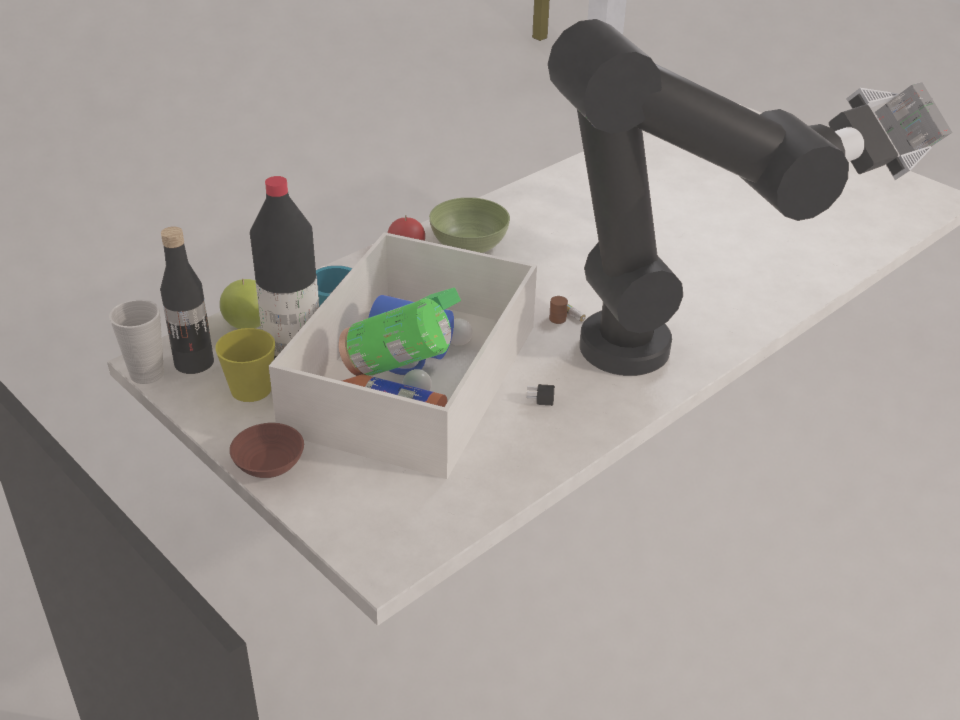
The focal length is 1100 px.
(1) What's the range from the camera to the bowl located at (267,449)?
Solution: about 1.53 meters
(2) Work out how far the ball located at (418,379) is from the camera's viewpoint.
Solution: about 1.60 meters
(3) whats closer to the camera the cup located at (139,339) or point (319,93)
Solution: the cup located at (139,339)
